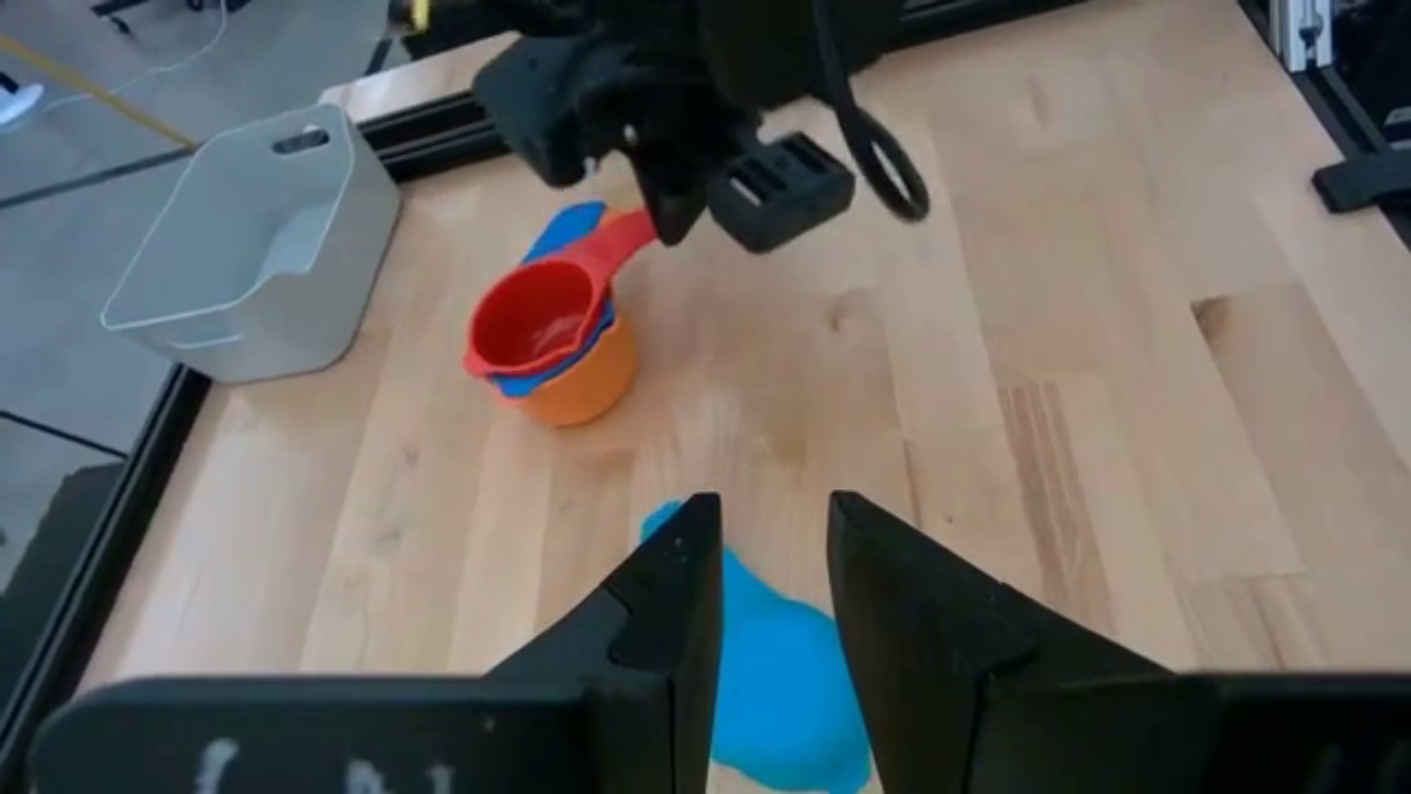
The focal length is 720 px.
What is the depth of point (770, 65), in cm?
19.8
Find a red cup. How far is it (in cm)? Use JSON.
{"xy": [536, 316], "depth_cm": 40.2}
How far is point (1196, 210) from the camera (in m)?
0.357
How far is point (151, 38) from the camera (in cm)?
341.5
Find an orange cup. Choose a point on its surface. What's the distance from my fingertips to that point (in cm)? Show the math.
Where the fingertips would meet: at (777, 528), depth ≈ 11.0 cm
Orange cup: at (585, 389), depth ≈ 37.7 cm
Forward = object depth − fingertip depth = 37.7 − 11.0 = 26.7 cm
Right of the fingertips ≈ -7.7 cm
Down from the fingertips ≈ -2.7 cm
Total distance = √(forward² + right² + down²) = √(26.7² + (-7.7)² + (-2.7)²) = 27.9 cm
